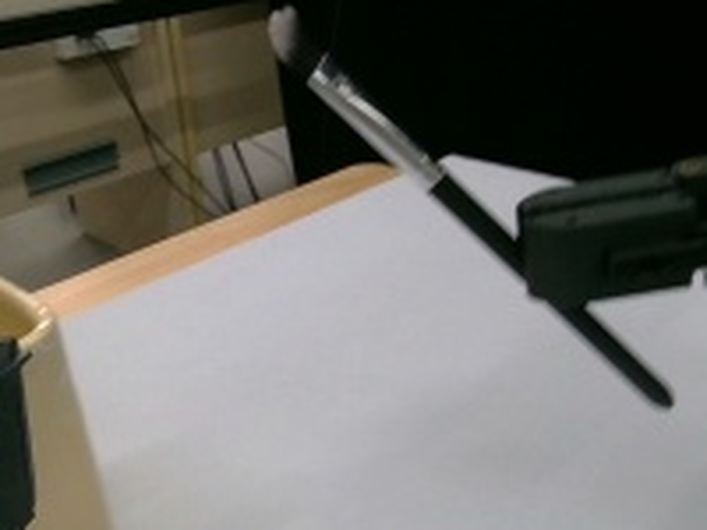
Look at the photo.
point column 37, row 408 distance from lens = 21.9 cm
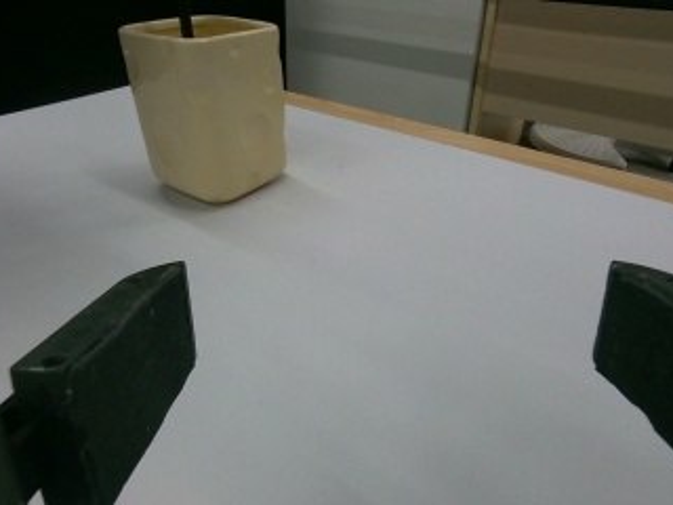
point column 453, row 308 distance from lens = 23.5 cm
